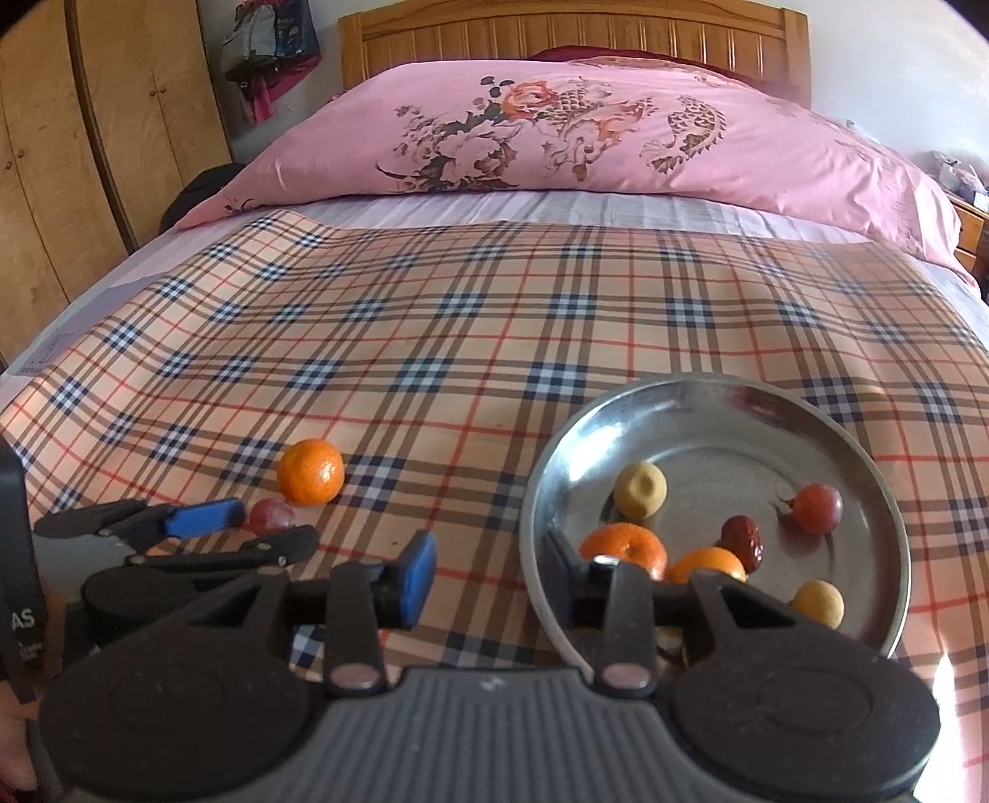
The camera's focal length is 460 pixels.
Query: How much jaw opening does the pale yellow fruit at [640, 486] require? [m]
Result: The breadth of the pale yellow fruit at [640, 486] is about 0.029 meters.
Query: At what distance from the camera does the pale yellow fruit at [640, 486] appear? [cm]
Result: Along the camera's viewing axis, the pale yellow fruit at [640, 486] is 22.1 centimeters out.
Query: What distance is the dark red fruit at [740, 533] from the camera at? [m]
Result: The range from the camera to the dark red fruit at [740, 533] is 0.199 meters.
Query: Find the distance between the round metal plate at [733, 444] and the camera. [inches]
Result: The distance from the camera to the round metal plate at [733, 444] is 10.0 inches.
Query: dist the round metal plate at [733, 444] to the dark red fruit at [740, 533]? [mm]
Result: The vector from the round metal plate at [733, 444] to the dark red fruit at [740, 533] has a length of 73 millimeters.
